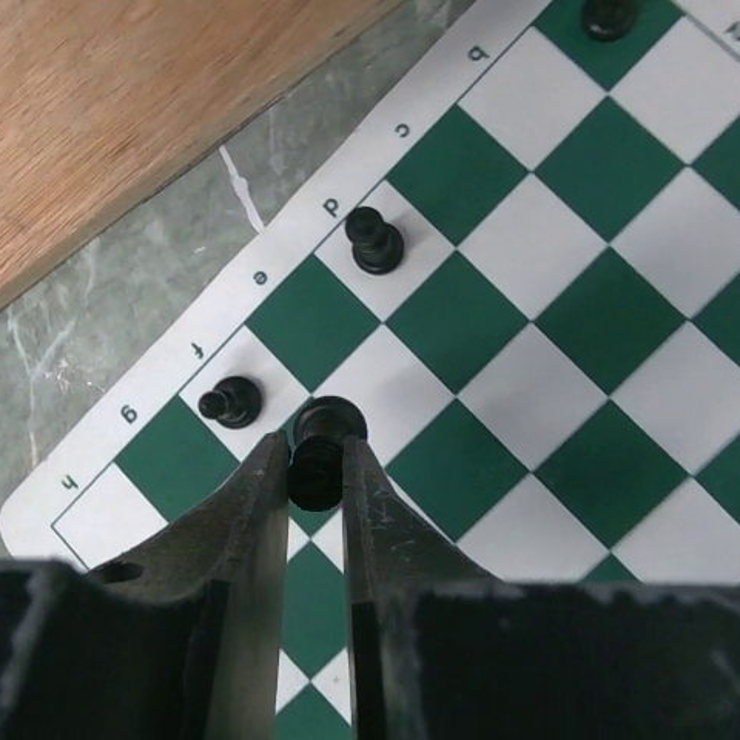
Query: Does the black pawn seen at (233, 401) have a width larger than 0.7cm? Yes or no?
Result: yes
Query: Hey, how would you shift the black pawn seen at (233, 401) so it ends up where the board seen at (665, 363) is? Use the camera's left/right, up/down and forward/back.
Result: right by 14.7cm, up by 1.3cm, back by 0.7cm
